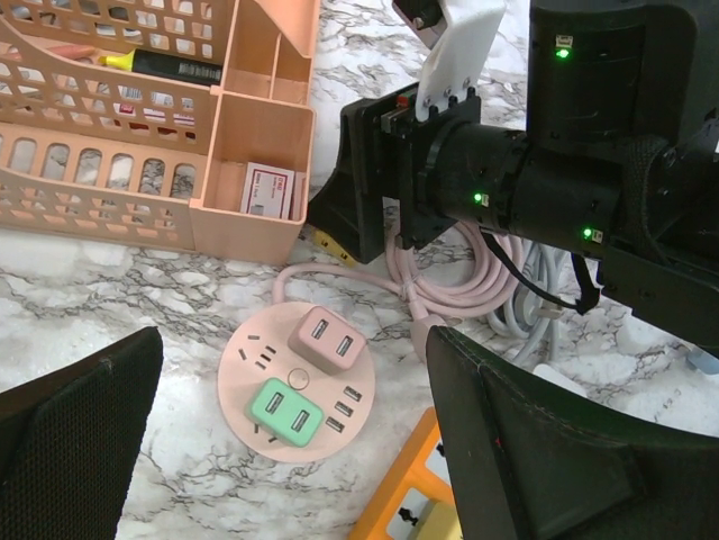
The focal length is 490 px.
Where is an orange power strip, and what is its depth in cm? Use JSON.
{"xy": [410, 509], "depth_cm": 31.9}
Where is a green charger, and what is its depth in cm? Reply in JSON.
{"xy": [282, 410], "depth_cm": 27.8}
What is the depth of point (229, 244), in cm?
34.2
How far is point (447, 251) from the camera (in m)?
0.410
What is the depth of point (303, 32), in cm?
40.3
